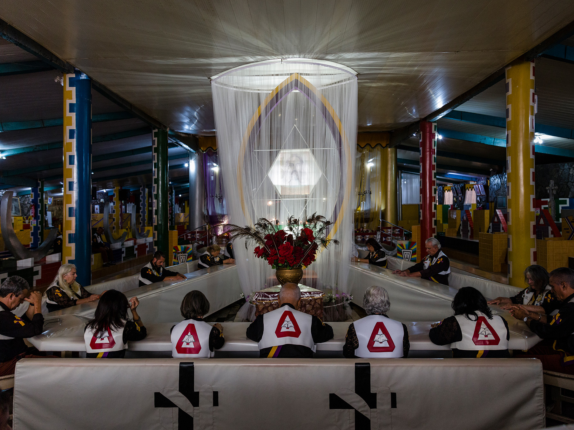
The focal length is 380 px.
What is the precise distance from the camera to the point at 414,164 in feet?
63.2

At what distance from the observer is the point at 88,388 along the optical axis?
81.8 inches

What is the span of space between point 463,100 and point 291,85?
396cm

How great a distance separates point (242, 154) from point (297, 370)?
347 centimetres

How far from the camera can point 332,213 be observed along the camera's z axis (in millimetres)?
5041

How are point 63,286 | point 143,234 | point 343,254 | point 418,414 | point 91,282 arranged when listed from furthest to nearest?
point 143,234 → point 91,282 → point 343,254 → point 63,286 → point 418,414

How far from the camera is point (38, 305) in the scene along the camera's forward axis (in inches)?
102

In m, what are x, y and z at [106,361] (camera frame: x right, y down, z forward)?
(-0.97, 0.79, 2.08)

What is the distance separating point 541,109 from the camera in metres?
8.59

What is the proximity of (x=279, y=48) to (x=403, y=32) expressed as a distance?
5.16ft

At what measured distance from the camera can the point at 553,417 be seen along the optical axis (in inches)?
92.3

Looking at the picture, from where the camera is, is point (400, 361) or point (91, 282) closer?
point (400, 361)

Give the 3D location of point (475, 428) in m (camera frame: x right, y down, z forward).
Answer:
(0.99, 1.12, 1.99)

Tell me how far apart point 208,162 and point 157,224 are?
126 inches

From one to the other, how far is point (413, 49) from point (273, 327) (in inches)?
172

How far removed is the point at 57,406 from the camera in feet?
6.89

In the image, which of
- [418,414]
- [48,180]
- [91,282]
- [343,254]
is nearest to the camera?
[418,414]

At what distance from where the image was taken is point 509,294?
12.2 feet

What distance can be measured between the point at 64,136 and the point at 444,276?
5688 millimetres

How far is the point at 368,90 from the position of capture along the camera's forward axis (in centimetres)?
687

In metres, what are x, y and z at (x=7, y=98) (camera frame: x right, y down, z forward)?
(-5.32, -2.22, 7.39)

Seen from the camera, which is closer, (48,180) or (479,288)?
(479,288)

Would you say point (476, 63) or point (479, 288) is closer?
point (479, 288)
